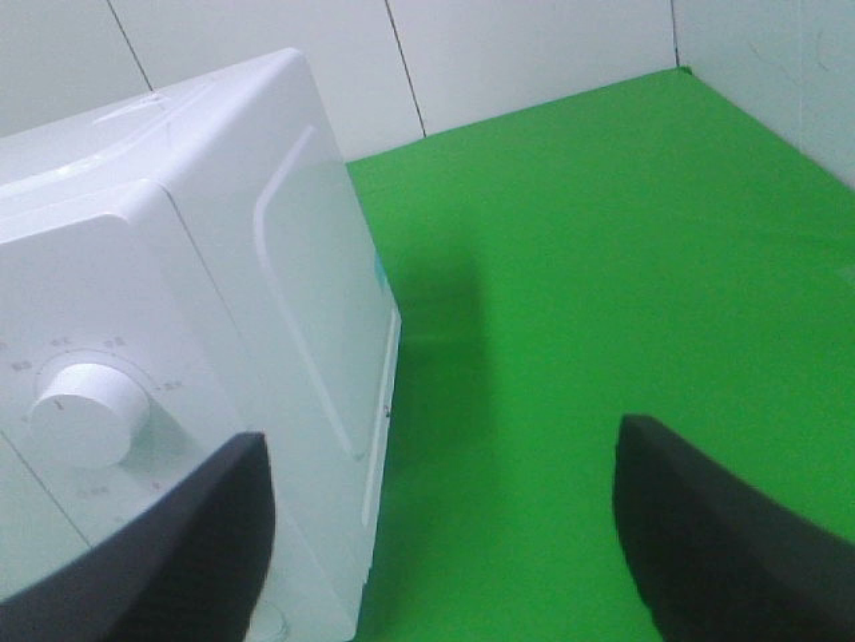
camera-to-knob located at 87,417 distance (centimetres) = 23.6
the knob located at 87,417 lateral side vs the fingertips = left
